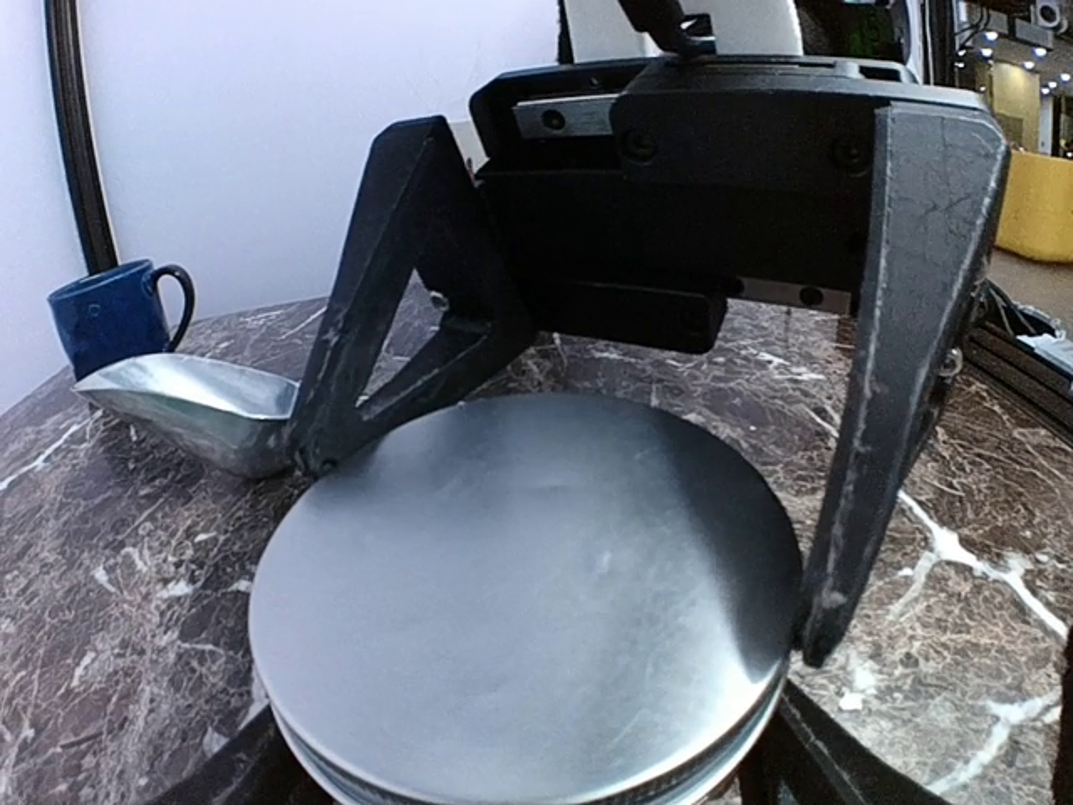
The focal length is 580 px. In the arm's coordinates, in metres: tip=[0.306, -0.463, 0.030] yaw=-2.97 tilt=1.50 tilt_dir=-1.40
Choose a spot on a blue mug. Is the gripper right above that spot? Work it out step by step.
Blue mug: at (109, 314)
Going straight down, the gripper lands at: (538, 710)
Gap right in the image ~ -0.296 m
Gap up in the image ~ 0.266 m
Image right, in the arm's axes = (cos(yaw), sin(yaw)) = (cos(-2.97), sin(-2.97)) = (-0.985, -0.171)
Image up, in the arm's axes = (-sin(yaw), cos(yaw)) = (0.171, -0.985)
Move = gap right * image right + gap up * image up = -0.296 * (-0.985, -0.171) + 0.266 * (0.171, -0.985) = (0.337, -0.211) m
Goal = tip + move = (0.306, -0.463) + (0.337, -0.211) = (0.643, -0.674) m
Length of the move = sqrt(0.337**2 + (-0.211)**2) = 0.398 m
Lined up (within 0.02 m)? 0.398 >= 0.02, so no
